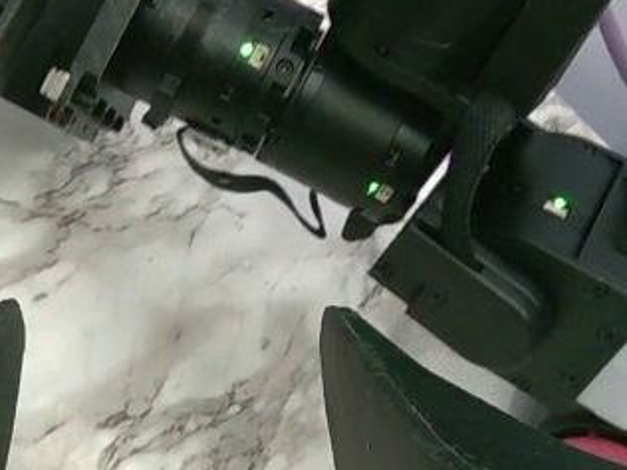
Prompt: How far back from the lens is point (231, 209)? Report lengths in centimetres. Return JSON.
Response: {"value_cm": 38.9}

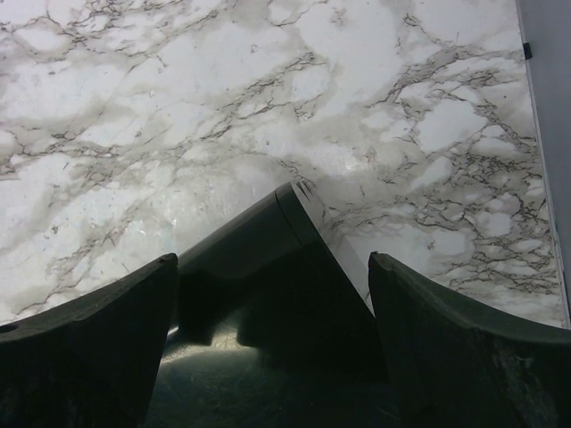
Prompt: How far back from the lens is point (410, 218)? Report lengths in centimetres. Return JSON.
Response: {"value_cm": 31.3}

